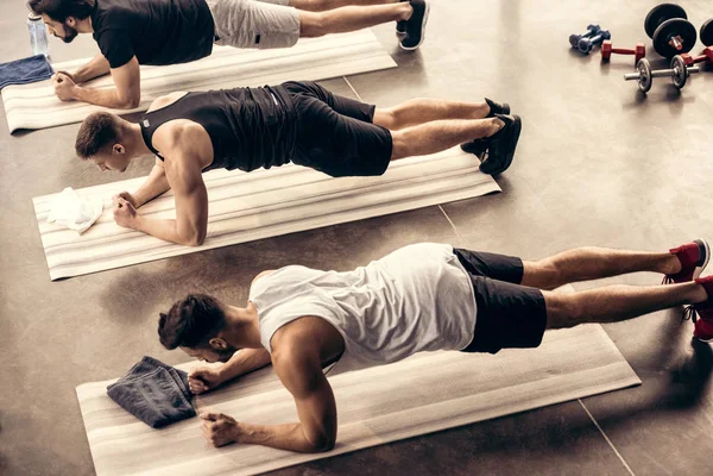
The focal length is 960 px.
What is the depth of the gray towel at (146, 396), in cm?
363.5
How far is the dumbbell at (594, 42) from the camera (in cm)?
558.2
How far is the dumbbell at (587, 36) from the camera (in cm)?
563.3
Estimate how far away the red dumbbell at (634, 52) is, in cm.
546.5
